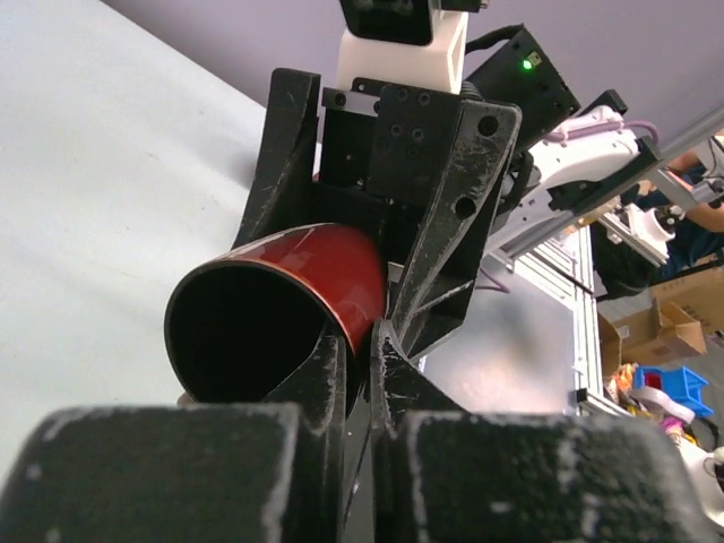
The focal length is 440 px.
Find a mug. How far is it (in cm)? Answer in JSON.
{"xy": [247, 316], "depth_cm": 17.2}
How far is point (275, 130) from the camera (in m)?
0.19
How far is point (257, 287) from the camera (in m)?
0.17
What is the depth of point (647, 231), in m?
1.40
